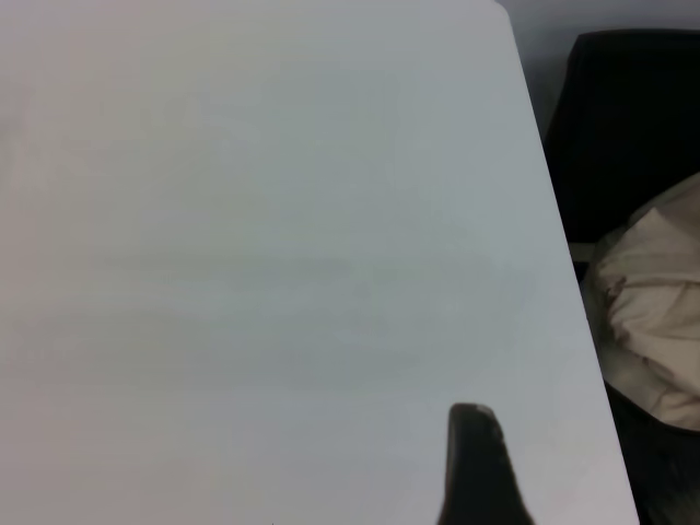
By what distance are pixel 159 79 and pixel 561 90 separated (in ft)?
1.76

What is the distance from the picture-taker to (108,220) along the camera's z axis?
0.54 meters

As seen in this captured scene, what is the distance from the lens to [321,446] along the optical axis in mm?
463

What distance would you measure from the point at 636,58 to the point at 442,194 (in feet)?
1.33

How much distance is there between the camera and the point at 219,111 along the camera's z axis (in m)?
0.61

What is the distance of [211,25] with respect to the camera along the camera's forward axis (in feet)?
2.20

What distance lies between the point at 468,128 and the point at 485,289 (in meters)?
0.17

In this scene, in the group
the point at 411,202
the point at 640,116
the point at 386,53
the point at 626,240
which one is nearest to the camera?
the point at 411,202

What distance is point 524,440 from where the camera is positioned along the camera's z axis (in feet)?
1.57

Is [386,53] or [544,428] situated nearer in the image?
[544,428]

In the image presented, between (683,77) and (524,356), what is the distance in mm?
532

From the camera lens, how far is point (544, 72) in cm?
93.5

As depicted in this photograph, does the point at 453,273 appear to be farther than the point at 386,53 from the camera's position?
No

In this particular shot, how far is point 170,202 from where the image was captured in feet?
1.83

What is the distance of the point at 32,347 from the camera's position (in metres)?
0.48

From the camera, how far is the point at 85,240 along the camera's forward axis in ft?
1.74

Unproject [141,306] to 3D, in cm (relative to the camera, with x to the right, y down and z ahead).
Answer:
(-15.3, 2.9, 50.5)

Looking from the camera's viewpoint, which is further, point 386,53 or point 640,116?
point 640,116

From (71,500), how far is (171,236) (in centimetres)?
20.9

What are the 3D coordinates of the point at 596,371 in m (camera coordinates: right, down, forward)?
(0.194, 0.079, 0.515)

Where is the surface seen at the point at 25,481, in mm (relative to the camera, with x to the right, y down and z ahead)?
(-205, 138, 433)

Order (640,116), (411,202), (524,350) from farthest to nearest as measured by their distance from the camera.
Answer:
(640,116), (411,202), (524,350)

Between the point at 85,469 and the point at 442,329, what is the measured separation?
272 mm
